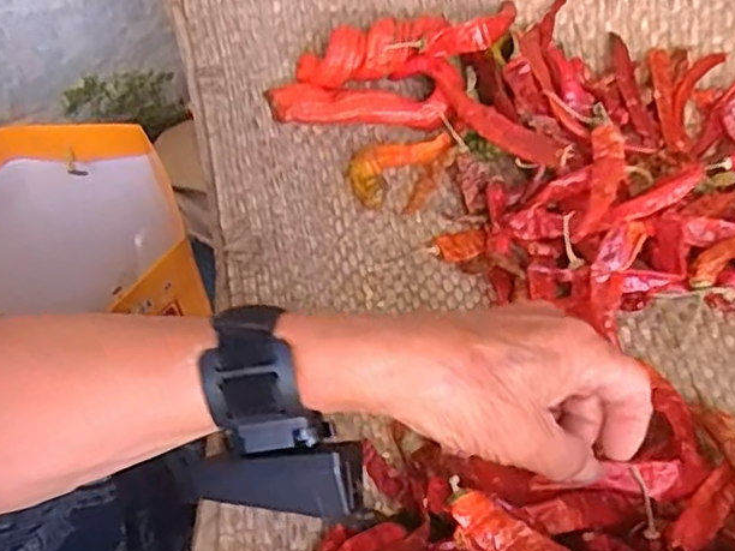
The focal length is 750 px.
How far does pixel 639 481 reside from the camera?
0.32 meters

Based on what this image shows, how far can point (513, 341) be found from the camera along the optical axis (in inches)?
11.19

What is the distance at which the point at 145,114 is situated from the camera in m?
0.85

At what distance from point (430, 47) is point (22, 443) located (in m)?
0.36

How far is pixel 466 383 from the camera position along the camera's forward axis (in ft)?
0.90

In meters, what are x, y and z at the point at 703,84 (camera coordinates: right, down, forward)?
(0.255, -0.143, 0.581)

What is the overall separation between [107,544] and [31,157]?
415 mm

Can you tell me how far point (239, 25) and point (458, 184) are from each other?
182 mm

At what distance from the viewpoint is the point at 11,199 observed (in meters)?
0.67

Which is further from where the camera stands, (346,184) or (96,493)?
(346,184)

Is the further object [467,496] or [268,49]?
[268,49]

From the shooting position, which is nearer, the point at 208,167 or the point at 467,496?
the point at 467,496

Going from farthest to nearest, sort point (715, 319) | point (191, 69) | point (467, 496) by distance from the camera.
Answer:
point (191, 69), point (715, 319), point (467, 496)

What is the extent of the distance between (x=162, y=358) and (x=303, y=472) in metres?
0.07

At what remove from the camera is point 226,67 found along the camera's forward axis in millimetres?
503

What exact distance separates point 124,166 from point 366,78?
28.4 cm

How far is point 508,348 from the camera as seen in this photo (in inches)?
11.06

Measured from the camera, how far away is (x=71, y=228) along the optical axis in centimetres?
68.4

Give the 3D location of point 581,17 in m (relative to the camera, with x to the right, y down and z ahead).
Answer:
(0.158, -0.188, 0.567)

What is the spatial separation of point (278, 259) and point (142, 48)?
1.499ft

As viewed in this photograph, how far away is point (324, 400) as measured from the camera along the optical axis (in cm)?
28.2

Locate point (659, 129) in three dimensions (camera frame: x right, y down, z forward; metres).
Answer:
(0.210, -0.104, 0.546)

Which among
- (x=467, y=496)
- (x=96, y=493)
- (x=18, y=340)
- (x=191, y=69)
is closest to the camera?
(x=18, y=340)
